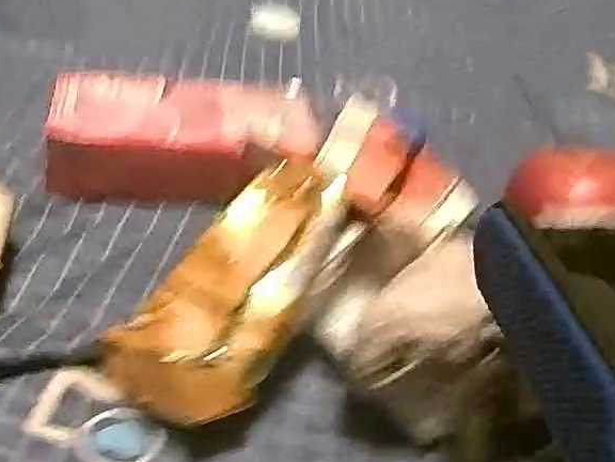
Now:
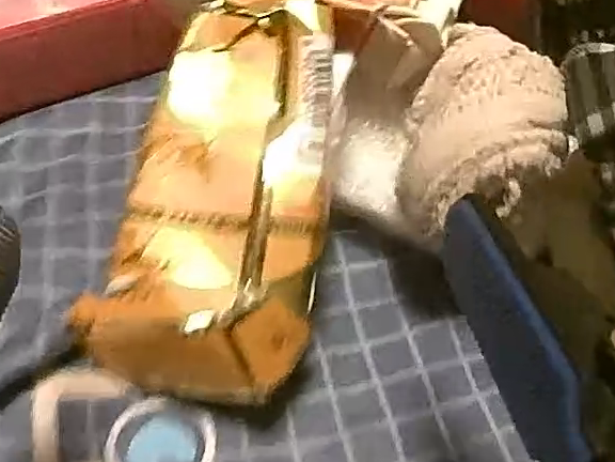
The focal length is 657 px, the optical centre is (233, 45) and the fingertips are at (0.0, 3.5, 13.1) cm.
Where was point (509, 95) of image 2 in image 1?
[439, 296]
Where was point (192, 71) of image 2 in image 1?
[243, 209]
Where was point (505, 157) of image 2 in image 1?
[416, 335]
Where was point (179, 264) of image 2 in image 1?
[179, 322]
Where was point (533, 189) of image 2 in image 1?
[429, 365]
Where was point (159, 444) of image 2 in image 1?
[119, 437]
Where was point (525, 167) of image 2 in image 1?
[425, 348]
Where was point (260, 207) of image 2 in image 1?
[245, 305]
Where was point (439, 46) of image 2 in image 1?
[422, 249]
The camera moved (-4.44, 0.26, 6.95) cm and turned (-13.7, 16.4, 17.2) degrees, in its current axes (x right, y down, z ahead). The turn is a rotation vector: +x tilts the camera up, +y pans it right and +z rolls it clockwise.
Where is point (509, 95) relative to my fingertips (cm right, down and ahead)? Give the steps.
Same point in image 1: (439, 296)
Lens distortion: noticeable, but triangulation still works here
With the camera's turn undone = (439, 296) rotated by (13.7, -16.4, -17.2) degrees = (277, 84)
Disparity in x = 277 - 509 = -232 px
Pixels from centre = 277 - 233 = 44 px
Depth = (focal length * move right - pixels from centre * move ahead) / disparity = (657 * (-4.44) - 44 * 6.95) / (-232) = (-2917.08 - 305.8) / (-232) = -3222.88 / (-232) = 13.9 cm
Right of the camera ≈ 6.2 cm
Down from the camera ≈ 1.1 cm
Offset = (right, down, depth) - fingertips = (6.2, 1.1, 13.9) - (0.0, 3.5, 13.1) = (6.2, -2.4, 0.8) cm
If I closed now, would that point be between the fingertips? no
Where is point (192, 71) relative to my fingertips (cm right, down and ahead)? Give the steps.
Same point in image 1: (243, 209)
Lens distortion: small
With the camera's turn undone = (243, 209) rotated by (13.7, -16.4, -17.2) degrees = (80, 70)
Disparity in x = 80 - 192 = -112 px
Pixels from centre = 80 - 233 = -153 px
Depth = (focal length * move right - pixels from centre * move ahead) / disparity = (657 * (-4.44) - (-153) * 6.95) / (-112) = (-2917.08 - (-1063.35)) / (-112) = -1853.73 / (-112) = 16.6 cm
Right of the camera = (x - centre x) * depth / focal length = (192 - 233) * 16.6 / 657 = -1.0 cm
Down from the camera = (y - centre y) * depth / focal length = (71 - 45) * 16.6 / 657 = 0.7 cm
Offset = (right, down, depth) - fingertips = (-1.0, 0.7, 16.6) - (0.0, 3.5, 13.1) = (-1.0, -2.8, 3.5) cm
If I closed now, would that point be between the fingertips? no
